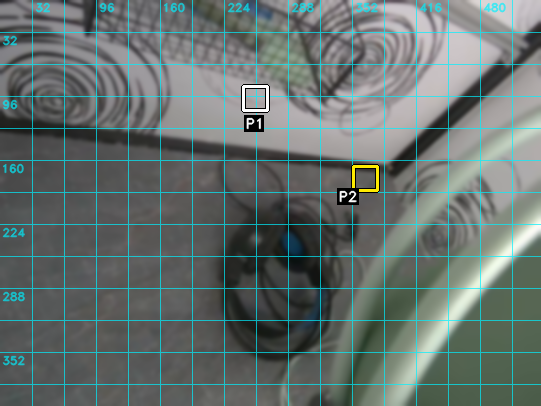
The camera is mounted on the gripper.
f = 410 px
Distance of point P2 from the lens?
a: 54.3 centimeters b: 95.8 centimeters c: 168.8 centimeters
b

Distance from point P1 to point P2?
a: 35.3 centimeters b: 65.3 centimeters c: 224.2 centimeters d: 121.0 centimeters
a

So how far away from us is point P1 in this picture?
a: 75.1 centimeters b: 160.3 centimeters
a

